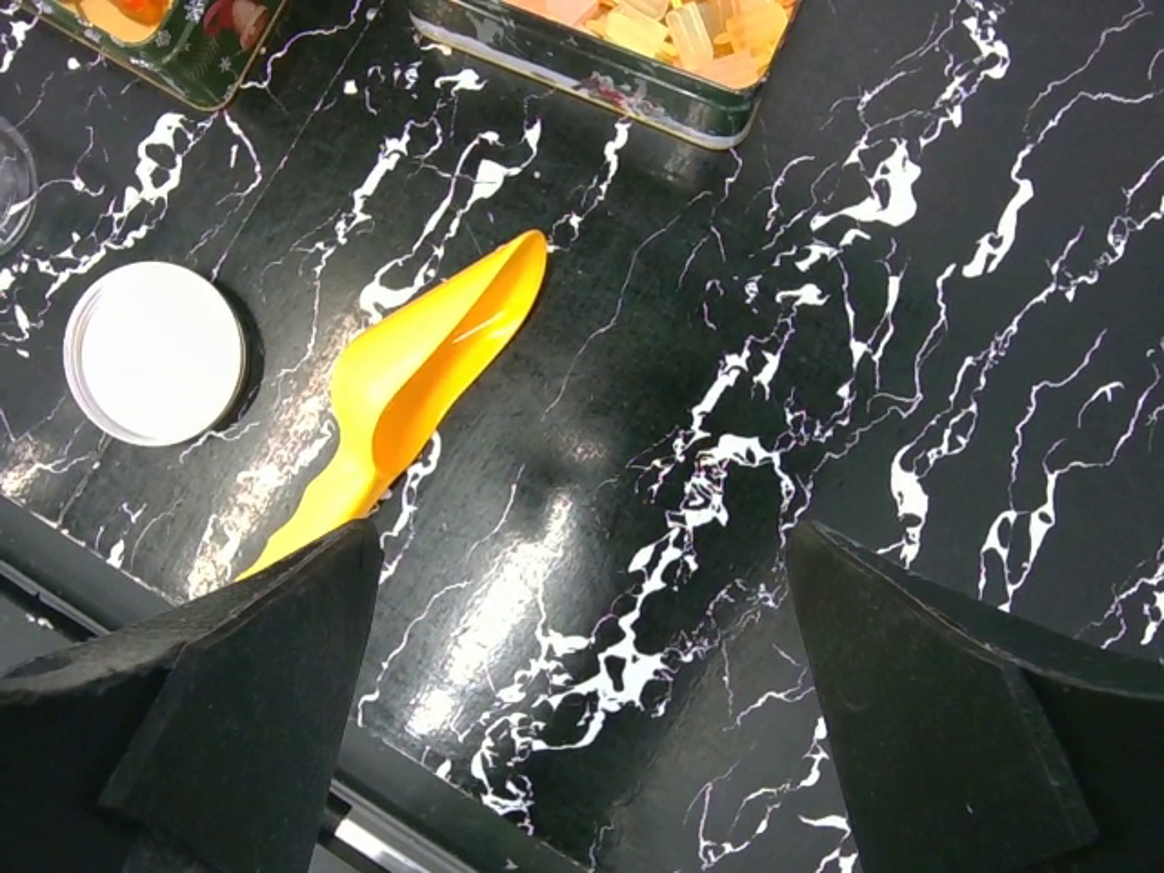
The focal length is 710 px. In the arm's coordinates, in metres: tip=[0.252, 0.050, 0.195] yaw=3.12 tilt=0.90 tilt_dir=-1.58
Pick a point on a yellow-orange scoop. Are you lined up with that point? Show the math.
Yellow-orange scoop: at (413, 362)
Spot straight below the gripper: (592, 497)
Error right in the image ≈ -0.068 m
Error up in the image ≈ 0.055 m
Image right, in the arm's axes = (cos(yaw), sin(yaw)) = (cos(3.12), sin(3.12)) = (-1.000, 0.022)
Image up, in the arm's axes = (-sin(yaw), cos(yaw)) = (-0.022, -1.000)
Move = error right * image right + error up * image up = -0.068 * (-1.000, 0.022) + 0.055 * (-0.022, -1.000) = (0.067, -0.056) m
New position = tip + move = (0.252, 0.050) + (0.067, -0.056) = (0.319, -0.006) m
Distance to move = sqrt(0.067^2 + (-0.056)^2) = 0.087 m
Lined up (within 0.02 m)? 0.087 >= 0.02, so no
